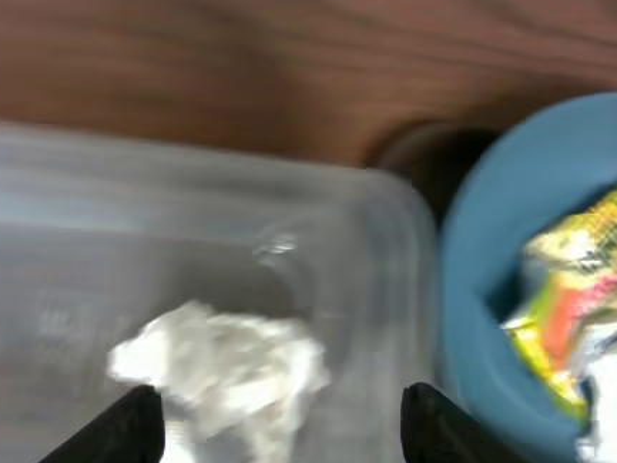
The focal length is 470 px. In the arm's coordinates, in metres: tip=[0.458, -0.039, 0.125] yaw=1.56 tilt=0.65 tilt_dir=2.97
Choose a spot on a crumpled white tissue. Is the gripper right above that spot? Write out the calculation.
Crumpled white tissue: at (225, 371)
Where the gripper would land: (249, 373)
Gap right in the image ≈ -0.009 m
Gap up in the image ≈ 0.001 m
Image right, in the arm's axes = (cos(yaw), sin(yaw)) = (cos(1.56), sin(1.56)) = (0.011, 1.000)
Image up, in the arm's axes = (-sin(yaw), cos(yaw)) = (-1.000, 0.011)
Move = gap right × image right + gap up × image up = -0.009 × (0.011, 1.000) + 0.001 × (-1.000, 0.011) = (-0.001, -0.009) m
Target = tip + move = (0.458, -0.039) + (-0.001, -0.009) = (0.457, -0.048) m
Length of the move = √((-0.001)² + (-0.009)²) = 0.009 m
Lined up (within 0.02 m)? 0.009 < 0.02, so yes
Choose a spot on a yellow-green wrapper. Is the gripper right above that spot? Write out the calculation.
Yellow-green wrapper: at (596, 278)
Where the gripper would land: (249, 373)
Gap right in the image ≈ 0.173 m
Gap up in the image ≈ 0.043 m
Image right, in the arm's axes = (cos(yaw), sin(yaw)) = (cos(1.56), sin(1.56)) = (0.011, 1.000)
Image up, in the arm's axes = (-sin(yaw), cos(yaw)) = (-1.000, 0.011)
Move = gap right × image right + gap up × image up = 0.173 × (0.011, 1.000) + 0.043 × (-1.000, 0.011) = (-0.041, 0.173) m
Target = tip + move = (0.458, -0.039) + (-0.041, 0.173) = (0.417, 0.134) m
Length of the move = √((-0.041)² + 0.173²) = 0.178 m
Lined up (within 0.02 m)? 0.178 ≥ 0.02, so no
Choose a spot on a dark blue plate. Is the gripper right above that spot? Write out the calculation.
Dark blue plate: at (482, 285)
Where the gripper would land: (249, 373)
Gap right in the image ≈ 0.121 m
Gap up in the image ≈ 0.040 m
Image right, in the arm's axes = (cos(yaw), sin(yaw)) = (cos(1.56), sin(1.56)) = (0.011, 1.000)
Image up, in the arm's axes = (-sin(yaw), cos(yaw)) = (-1.000, 0.011)
Move = gap right × image right + gap up × image up = 0.121 × (0.011, 1.000) + 0.040 × (-1.000, 0.011) = (-0.039, 0.121) m
Target = tip + move = (0.458, -0.039) + (-0.039, 0.121) = (0.419, 0.082) m
Length of the move = √((-0.039)² + 0.121²) = 0.127 m
Lined up (within 0.02 m)? 0.127 ≥ 0.02, so no
